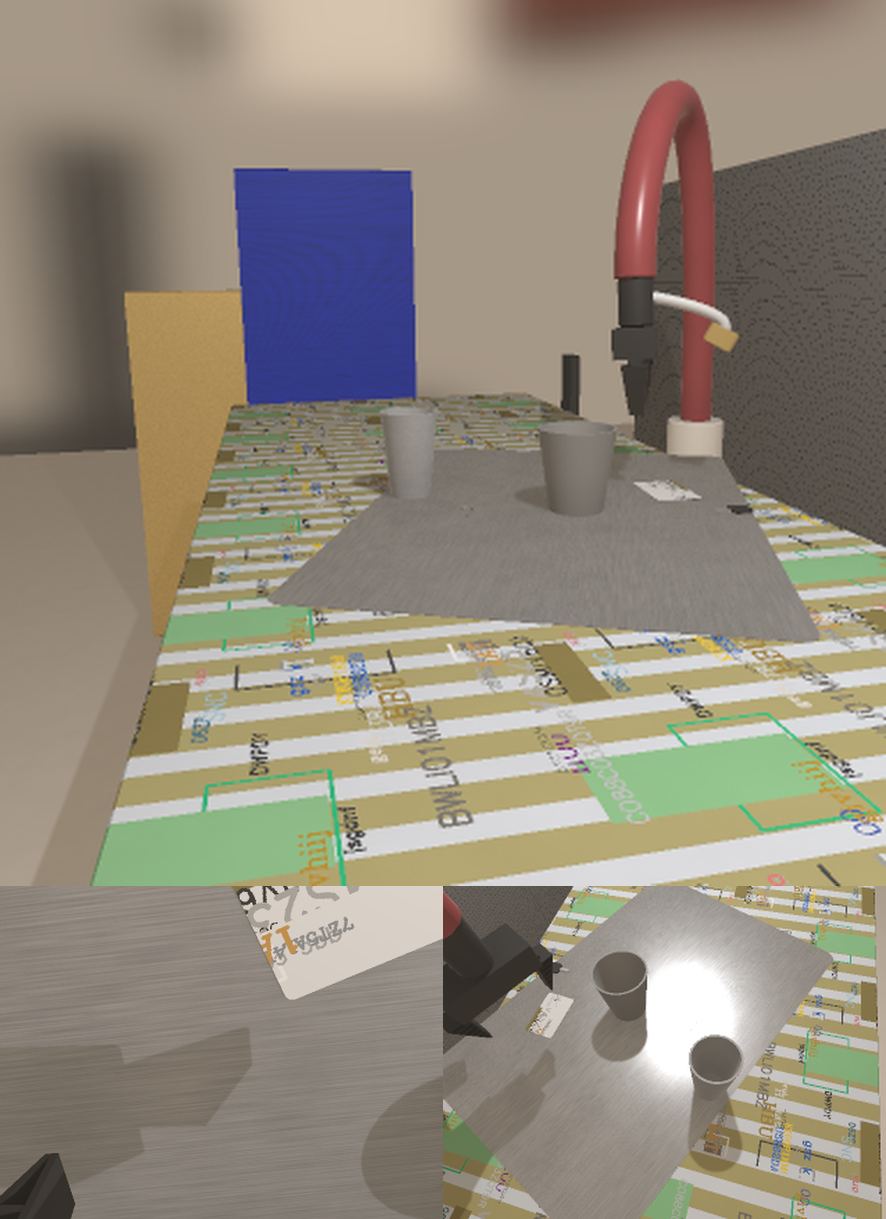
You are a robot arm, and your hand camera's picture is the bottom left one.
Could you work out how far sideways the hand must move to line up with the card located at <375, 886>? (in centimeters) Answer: Estimate: 3.3 centimeters to the right.
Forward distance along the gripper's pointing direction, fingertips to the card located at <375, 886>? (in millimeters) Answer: Estimated 95 millimeters.
